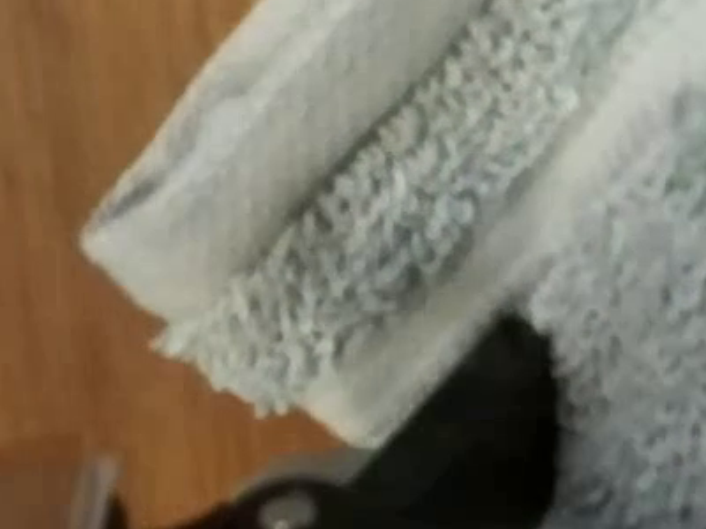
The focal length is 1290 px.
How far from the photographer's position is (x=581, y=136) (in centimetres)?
12.8

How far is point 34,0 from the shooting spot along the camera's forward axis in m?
0.166

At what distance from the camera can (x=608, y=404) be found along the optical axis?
0.432 feet

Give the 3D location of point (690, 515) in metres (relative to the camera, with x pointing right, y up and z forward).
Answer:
(0.034, -0.026, 0.132)

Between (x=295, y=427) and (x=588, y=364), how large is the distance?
58 millimetres

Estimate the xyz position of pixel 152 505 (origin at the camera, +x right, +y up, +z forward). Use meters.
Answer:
(-0.027, -0.034, 0.199)

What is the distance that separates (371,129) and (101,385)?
0.229 feet

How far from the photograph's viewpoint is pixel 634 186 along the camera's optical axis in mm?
125

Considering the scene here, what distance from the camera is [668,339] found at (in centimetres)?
12.7

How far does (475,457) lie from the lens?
0.118m

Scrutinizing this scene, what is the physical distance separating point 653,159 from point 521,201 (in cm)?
1.7

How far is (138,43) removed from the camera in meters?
0.163

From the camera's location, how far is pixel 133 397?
0.190 meters

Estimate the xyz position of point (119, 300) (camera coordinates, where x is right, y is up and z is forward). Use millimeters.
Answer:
(-29, -4, 183)

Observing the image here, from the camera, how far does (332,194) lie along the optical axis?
14.4cm
